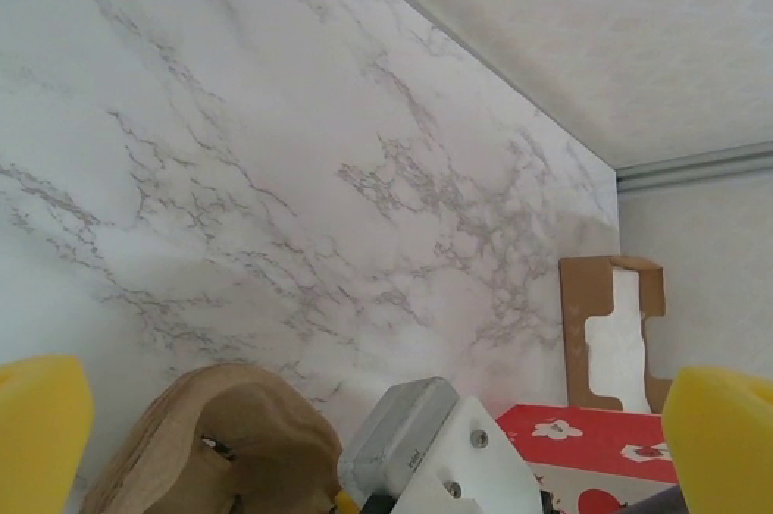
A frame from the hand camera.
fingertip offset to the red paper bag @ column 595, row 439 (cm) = 16.1 right, 28.4 down, 22.1 forward
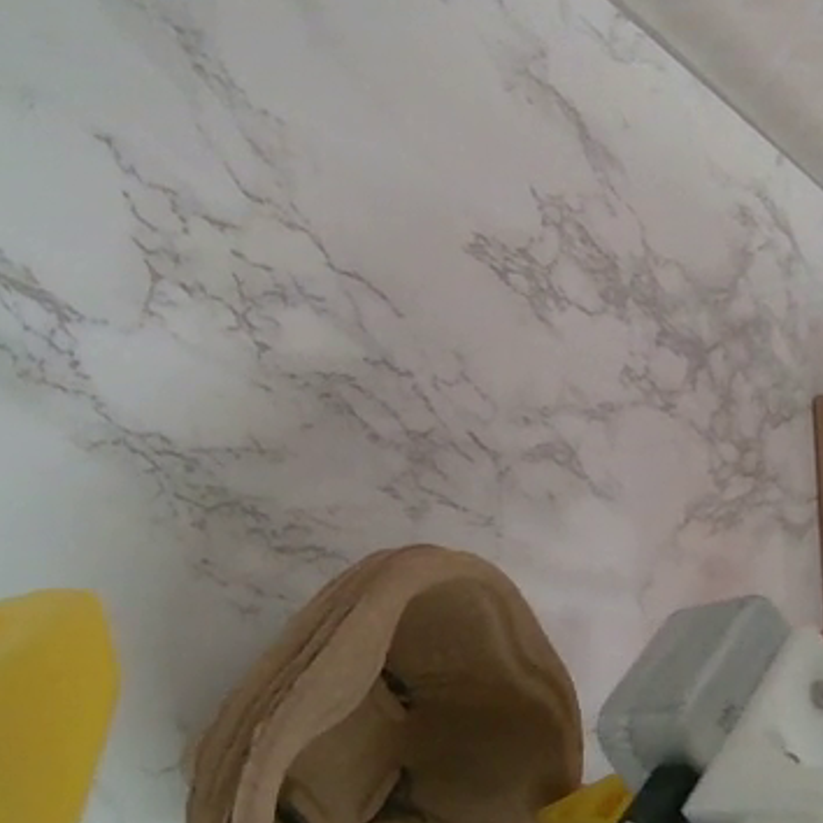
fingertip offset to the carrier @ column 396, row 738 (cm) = 3.7 left, 16.1 down, 11.3 forward
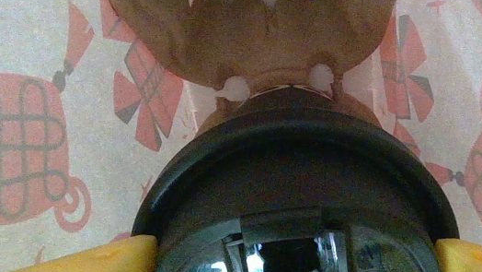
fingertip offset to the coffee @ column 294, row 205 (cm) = 0.0 left, 2.5 up, 1.1 back
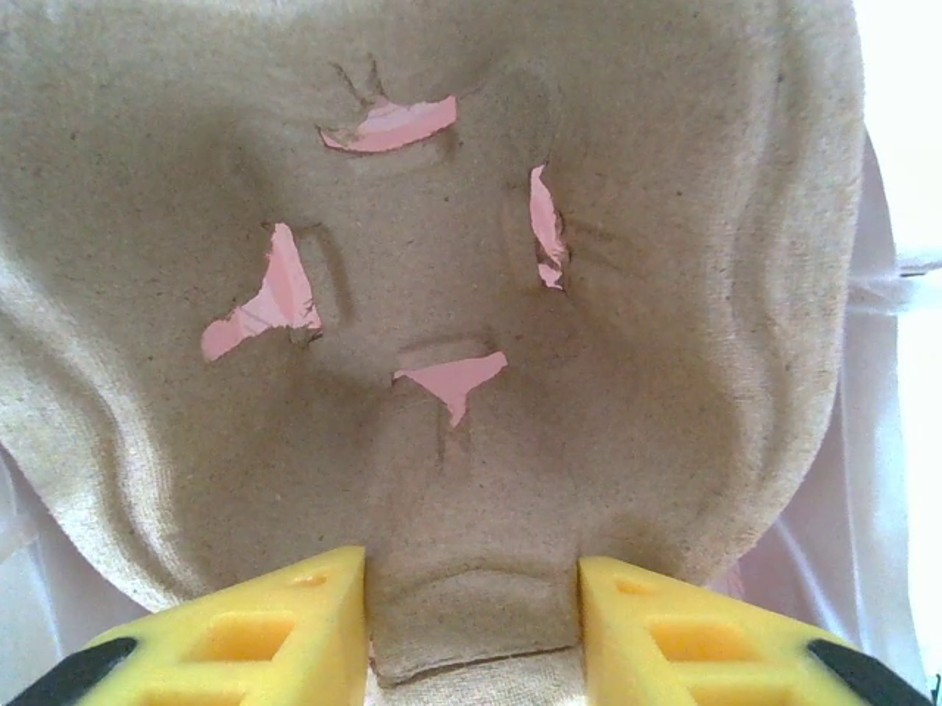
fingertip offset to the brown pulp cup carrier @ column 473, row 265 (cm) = 0.1 left, 3.6 up, 5.8 forward
